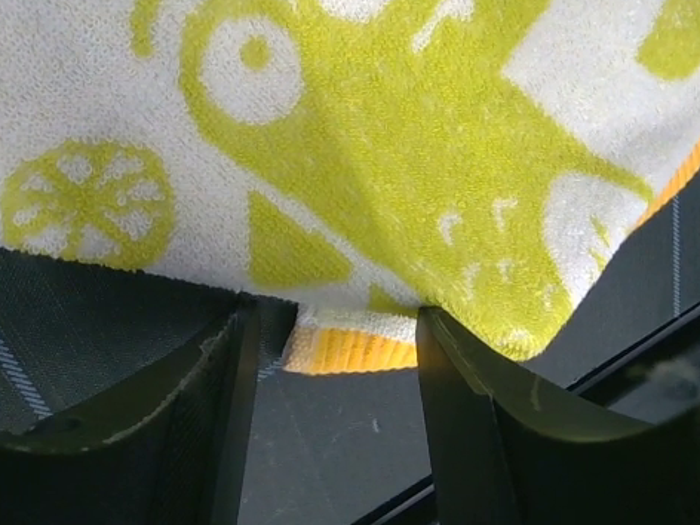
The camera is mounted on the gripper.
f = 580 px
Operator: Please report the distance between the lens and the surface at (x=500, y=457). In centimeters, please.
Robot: About 7.5 cm from the camera.
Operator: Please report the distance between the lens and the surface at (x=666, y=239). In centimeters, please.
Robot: About 21.7 cm from the camera.
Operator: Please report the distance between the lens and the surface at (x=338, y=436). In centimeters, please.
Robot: About 18.0 cm from the camera.
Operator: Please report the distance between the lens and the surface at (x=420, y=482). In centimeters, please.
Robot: About 20.4 cm from the camera.
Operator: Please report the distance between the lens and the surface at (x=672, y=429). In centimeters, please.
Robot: About 4.2 cm from the camera.
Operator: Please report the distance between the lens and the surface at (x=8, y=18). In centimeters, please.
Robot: About 10.5 cm from the camera.
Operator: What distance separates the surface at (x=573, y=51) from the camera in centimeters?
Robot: About 16.6 cm.
